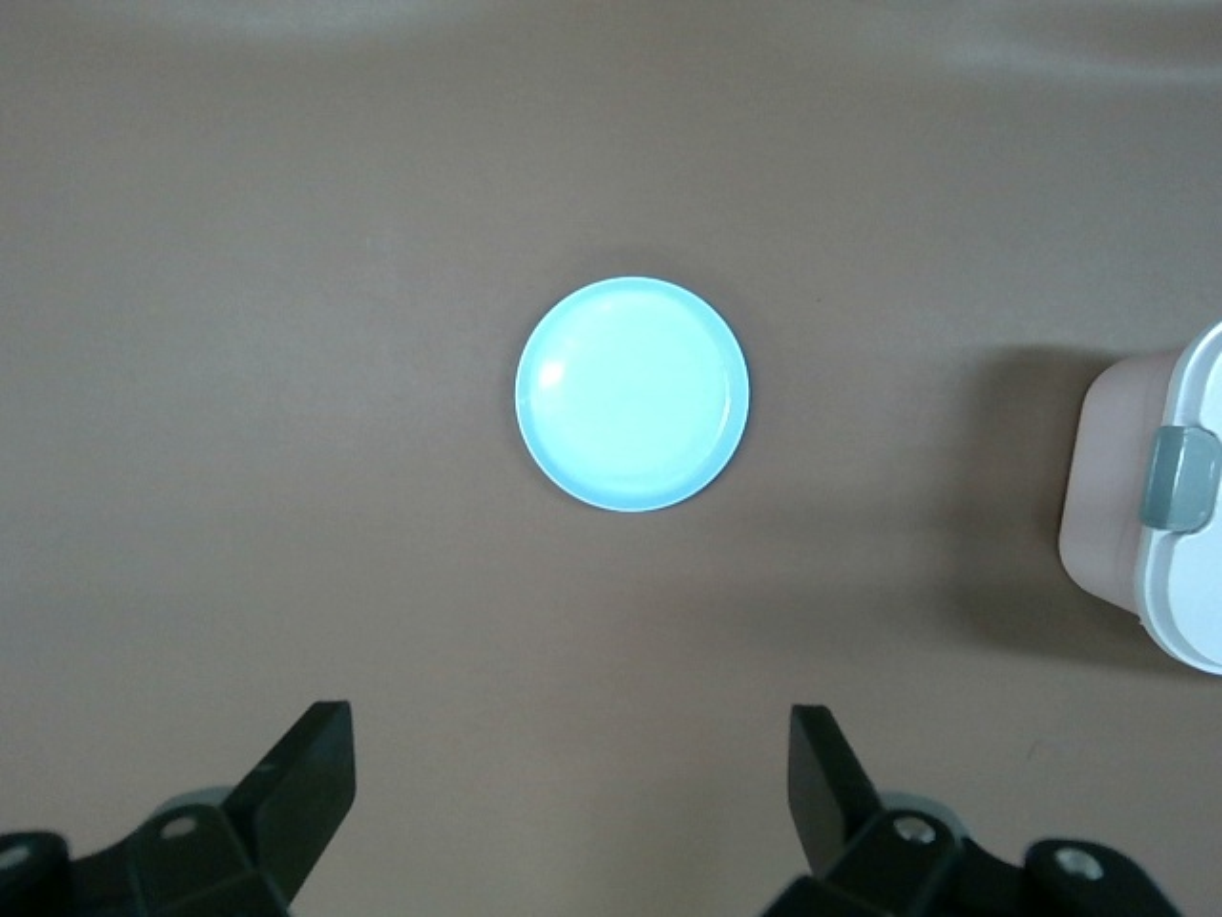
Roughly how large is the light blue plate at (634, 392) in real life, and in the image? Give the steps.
Actual size ≈ 18.6 cm
Opposite edges: (632, 277), (632, 511)
Apparent size = 511 - 277 = 234 px
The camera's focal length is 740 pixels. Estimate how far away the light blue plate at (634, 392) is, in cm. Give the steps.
Depth = focal length * actual size / apparent size = 740 * 18.6 / 234 = 58.8 cm
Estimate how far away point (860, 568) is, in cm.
61.7
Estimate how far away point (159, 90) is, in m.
0.591
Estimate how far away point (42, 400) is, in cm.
60.5
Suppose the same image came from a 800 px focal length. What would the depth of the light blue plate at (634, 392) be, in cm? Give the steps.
Depth = focal length * actual size / apparent size = 800 * 18.6 / 234 = 63.6 cm
